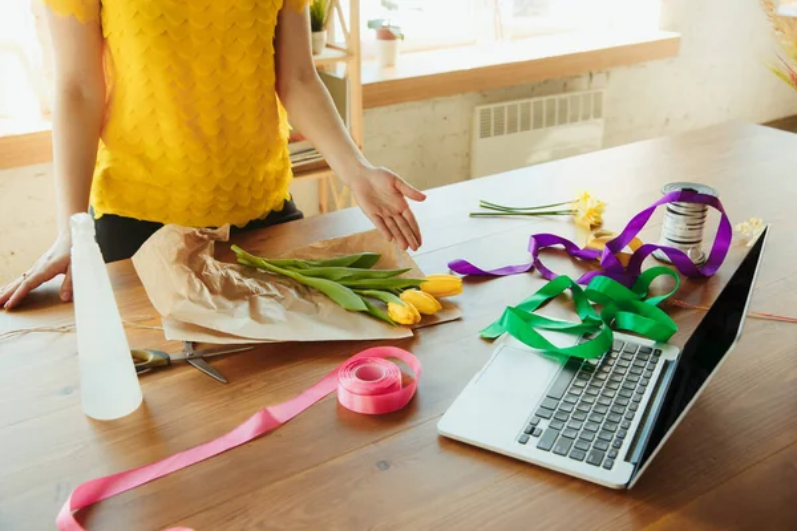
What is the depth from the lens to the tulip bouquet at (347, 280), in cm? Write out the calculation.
Edges: (232, 245), (441, 307)
Real size parallel to the image plane ≈ 33.6 cm
Size in the image = sqrt((441 - 232)^2 + (307 - 245)^2) = 218 px
Focal length ≈ 800 px
Distance = focal length * real size / size in the image = 800 * 33.6 / 218 = 123.3 cm
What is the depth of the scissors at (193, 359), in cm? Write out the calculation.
Edges: (131, 353), (253, 346)
Real size parallel to the image plane ≈ 16.2 cm
Size in the image = sqrt((253 - 131)^2 + (353 - 346)^2) = 122 px
Distance = focal length * real size / size in the image = 800 * 16.2 / 122 = 106.2 cm
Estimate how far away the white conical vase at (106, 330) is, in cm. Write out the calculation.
Edges: (81, 213), (115, 419)
Real size parallel to the image plane ≈ 24.4 cm
Size in the image = sqrt((115 - 81)^2 + (419 - 213)^2) = 209 px
Distance = focal length * real size / size in the image = 800 * 24.4 / 209 = 93.4 cm
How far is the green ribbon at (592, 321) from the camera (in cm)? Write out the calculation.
Edges: (480, 336), (672, 319)
Real size parallel to the image plane ≈ 27.8 cm
Size in the image = sqrt((672 - 480)^2 + (336 - 319)^2) = 193 px
Distance = focal length * real size / size in the image = 800 * 27.8 / 193 = 115.2 cm
